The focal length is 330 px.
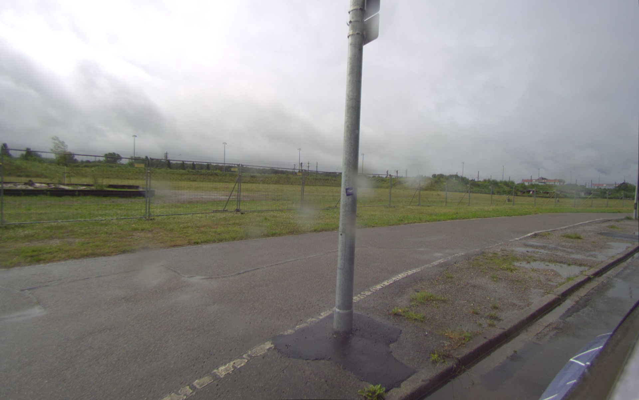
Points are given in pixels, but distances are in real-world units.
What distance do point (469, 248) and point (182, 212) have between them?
10333 millimetres

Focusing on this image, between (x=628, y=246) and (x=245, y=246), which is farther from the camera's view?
(x=628, y=246)

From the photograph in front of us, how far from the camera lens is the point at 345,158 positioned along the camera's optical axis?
3234 mm

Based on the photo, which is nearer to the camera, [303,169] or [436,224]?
[436,224]

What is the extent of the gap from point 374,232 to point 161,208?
9.96 metres

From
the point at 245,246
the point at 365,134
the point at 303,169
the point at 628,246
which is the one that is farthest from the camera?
the point at 303,169

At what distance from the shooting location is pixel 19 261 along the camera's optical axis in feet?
16.3

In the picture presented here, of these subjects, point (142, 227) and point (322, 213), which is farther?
point (322, 213)

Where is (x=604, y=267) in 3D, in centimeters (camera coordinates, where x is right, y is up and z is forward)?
(593, -139, 676)

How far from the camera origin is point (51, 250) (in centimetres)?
560

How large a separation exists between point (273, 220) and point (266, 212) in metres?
3.16

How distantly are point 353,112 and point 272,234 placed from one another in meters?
5.38

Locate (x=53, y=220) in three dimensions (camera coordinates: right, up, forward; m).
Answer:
(-7.78, -0.68, 9.80)

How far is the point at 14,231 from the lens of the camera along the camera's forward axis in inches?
300

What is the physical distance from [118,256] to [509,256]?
7990mm

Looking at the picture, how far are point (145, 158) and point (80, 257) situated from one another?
587 centimetres

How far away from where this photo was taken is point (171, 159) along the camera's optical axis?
36.9ft

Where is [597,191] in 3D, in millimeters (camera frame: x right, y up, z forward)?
(31453, 487, 36837)

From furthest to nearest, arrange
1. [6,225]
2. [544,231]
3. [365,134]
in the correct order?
[544,231] → [6,225] → [365,134]

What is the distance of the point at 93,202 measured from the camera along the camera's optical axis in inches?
716

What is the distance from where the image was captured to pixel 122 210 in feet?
44.1

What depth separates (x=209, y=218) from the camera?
10.7 metres

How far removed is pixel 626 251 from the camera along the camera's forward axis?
8.89m
